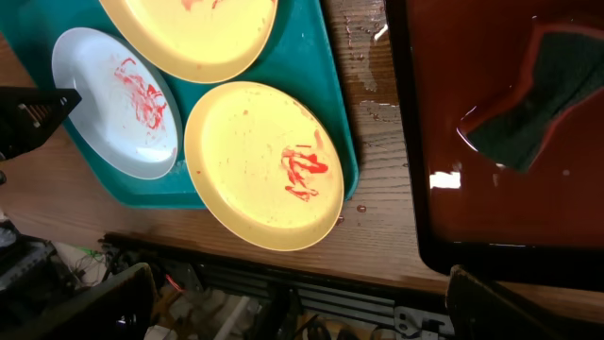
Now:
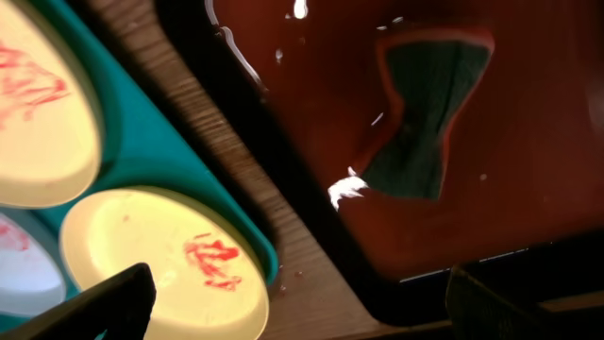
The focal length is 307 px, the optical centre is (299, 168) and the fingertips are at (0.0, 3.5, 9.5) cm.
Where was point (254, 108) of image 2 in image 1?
[405, 51]
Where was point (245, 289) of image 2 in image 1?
[317, 203]
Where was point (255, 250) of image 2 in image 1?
[343, 172]
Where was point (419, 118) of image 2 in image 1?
[544, 98]
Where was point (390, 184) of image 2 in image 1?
[490, 147]
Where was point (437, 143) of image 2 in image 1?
[549, 123]
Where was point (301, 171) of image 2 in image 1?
[415, 116]
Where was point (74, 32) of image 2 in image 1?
out of view
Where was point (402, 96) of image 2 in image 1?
[533, 77]
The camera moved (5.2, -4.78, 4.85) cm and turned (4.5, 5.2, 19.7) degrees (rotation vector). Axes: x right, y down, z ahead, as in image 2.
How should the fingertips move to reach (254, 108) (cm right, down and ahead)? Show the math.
In image 1: (405, 51)
Lens distortion: small
Without the rotation = (405, 51) rotated by (-4.5, -5.2, -19.7) degrees = (334, 57)
Parallax in x = 334 − 254 = 80 px
Pixels from centre = 334 − 299 = 35 px
Depth = (focal length × move right − pixels from centre × move ahead) ÷ parallax = (307 × 5.2 − 35 × 4.85) ÷ 80 = (1596.4 − 169.75) ÷ 80 = 1426.65 ÷ 80 = 17.8 cm
Right of the camera = (x − centre x) × depth ÷ focal length = (254 − 299) × 17.8 ÷ 307 = -2.6 cm
Down from the camera = (y − centre y) × depth ÷ focal length = (108 − 168) × 17.8 ÷ 307 = -3.5 cm
From the fingertips = (right, down, depth) − fingertips = (-2.6, -3.5, 17.8) − (0.0, 3.5, 9.5) = (-2.6, -7.0, 8.3) cm
Between the fingers? no
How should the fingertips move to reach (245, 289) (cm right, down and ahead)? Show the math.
In image 1: (317, 203)
Lens distortion: small
Without the rotation = (317, 203) rotated by (-4.5, -5.2, -19.7) degrees = (305, 224)
Parallax in y = 224 − 289 = -65 px
Pixels from centre = 224 − 168 = 56 px
Depth = (focal length × move down − pixels from centre × move ahead) ÷ parallax = (307 × (-4.78) − 56 × 4.85) ÷ (-65) = (-1467.46 − 271.6) ÷ (-65) = -1739.06 ÷ (-65) = 26.8 cm
Right of the camera = (x − centre x) × depth ÷ focal length = (245 − 299) × 26.8 ÷ 307 = -4.7 cm
Down from the camera = (y − centre y) × depth ÷ focal length = (289 − 168) × 26.8 ÷ 307 = 10.6 cm
From the fingertips = (right, down, depth) − fingertips = (-4.7, 10.6, 26.8) − (0.0, 3.5, 9.5) = (-4.7, 7.1, 17.3) cm
Between the fingers? no
